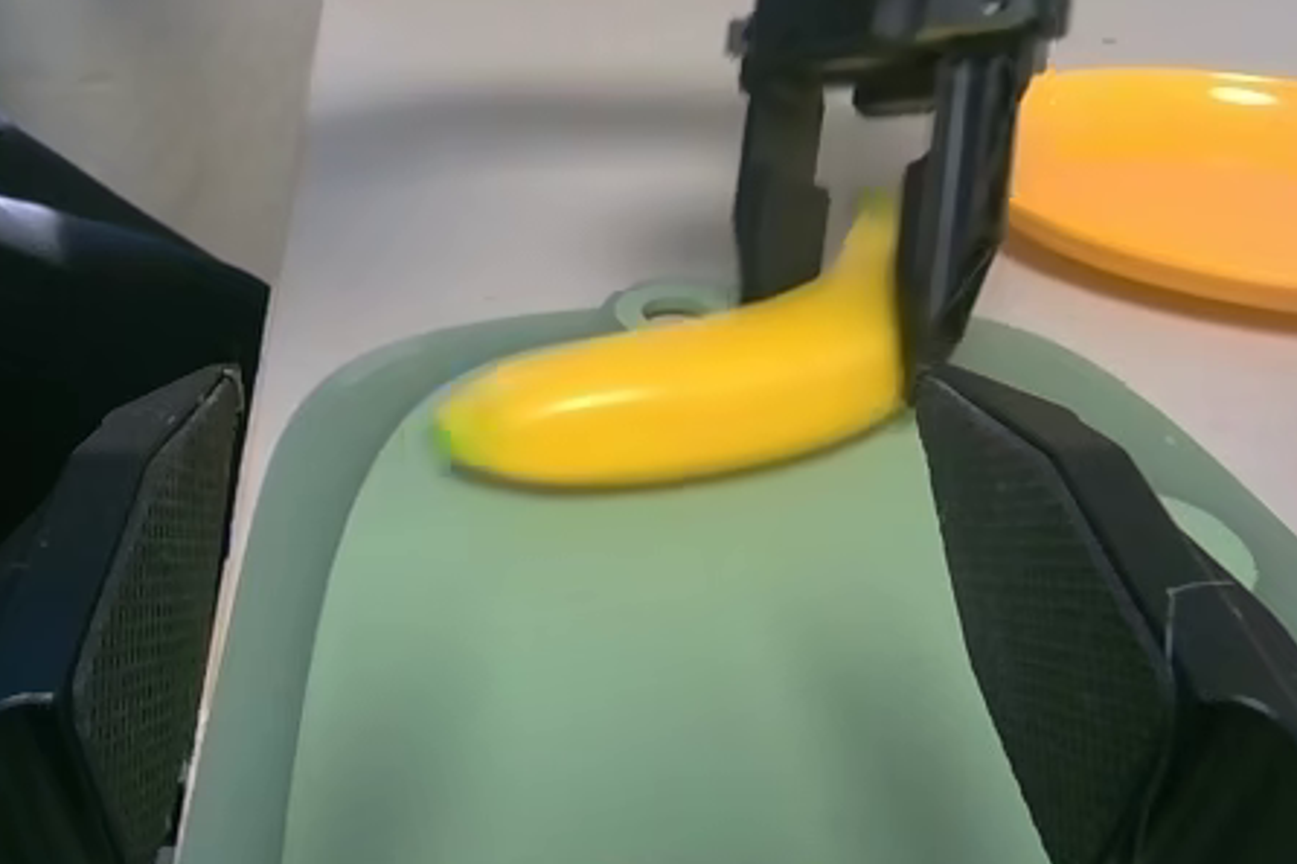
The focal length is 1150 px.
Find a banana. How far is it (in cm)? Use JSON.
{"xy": [777, 379], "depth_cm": 25.9}
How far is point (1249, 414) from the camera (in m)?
0.284
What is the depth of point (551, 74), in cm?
52.4
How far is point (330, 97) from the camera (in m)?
0.502
